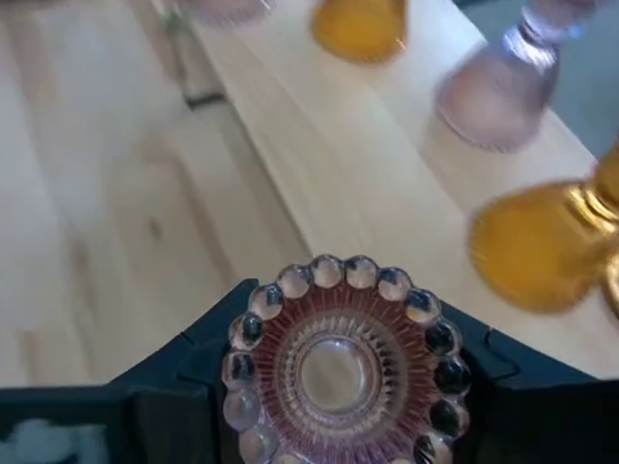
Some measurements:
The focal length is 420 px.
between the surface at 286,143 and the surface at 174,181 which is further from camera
surface at 174,181

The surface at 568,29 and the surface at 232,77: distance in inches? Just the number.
7.3

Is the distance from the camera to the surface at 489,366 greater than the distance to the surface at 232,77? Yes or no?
no

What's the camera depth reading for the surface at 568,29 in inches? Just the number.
8.3

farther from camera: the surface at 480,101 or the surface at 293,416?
surface at 480,101

